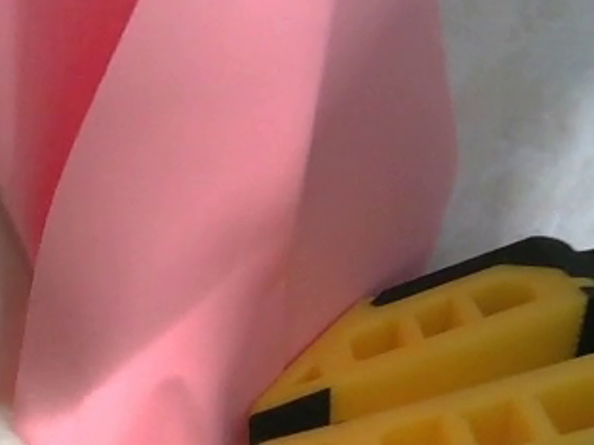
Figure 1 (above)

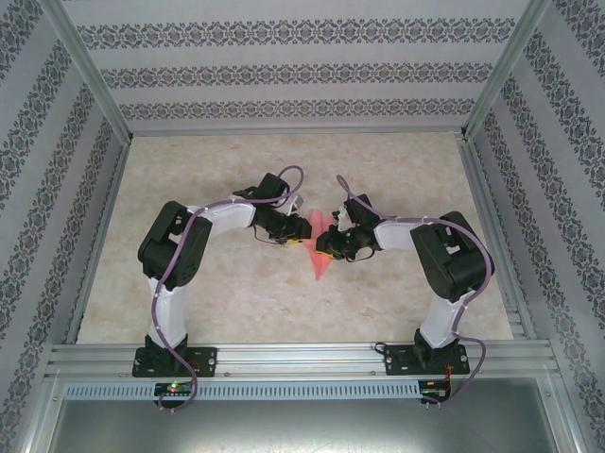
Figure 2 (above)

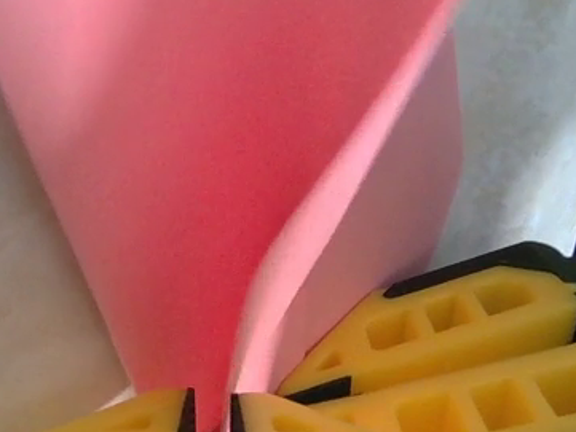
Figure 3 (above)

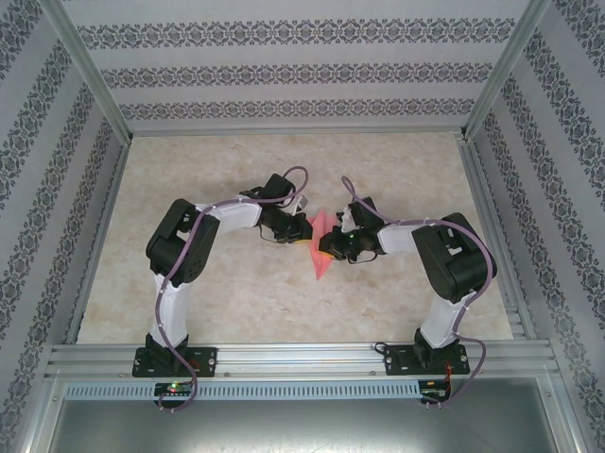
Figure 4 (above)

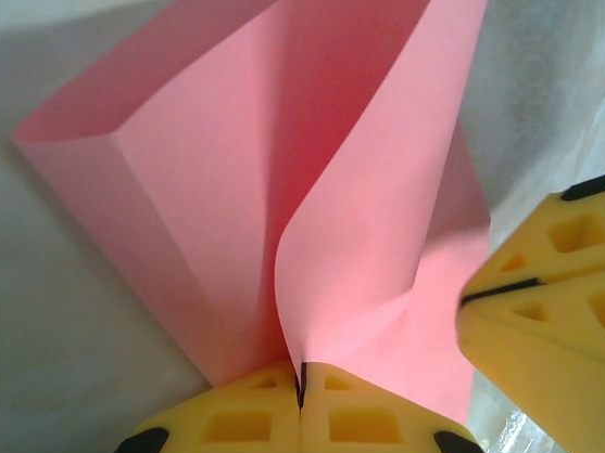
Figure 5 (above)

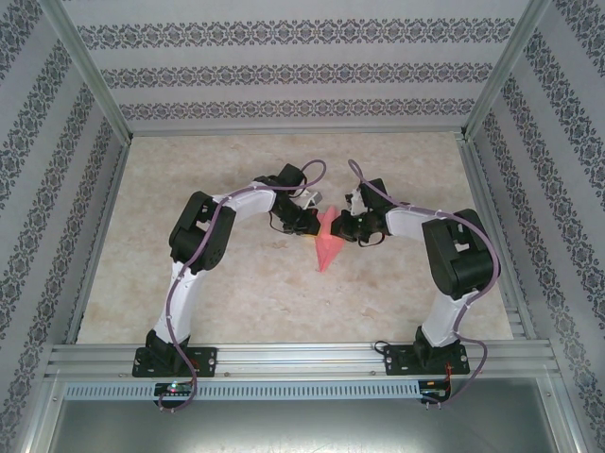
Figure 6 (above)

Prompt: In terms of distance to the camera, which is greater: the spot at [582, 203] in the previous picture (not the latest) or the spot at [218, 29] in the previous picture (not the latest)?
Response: the spot at [582, 203] in the previous picture (not the latest)

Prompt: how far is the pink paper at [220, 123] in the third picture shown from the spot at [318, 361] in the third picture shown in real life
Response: approximately 6.0 centimetres

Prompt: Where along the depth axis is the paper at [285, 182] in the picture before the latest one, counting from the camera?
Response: approximately 7.6 centimetres

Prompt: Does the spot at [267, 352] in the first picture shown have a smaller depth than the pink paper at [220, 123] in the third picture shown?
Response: no

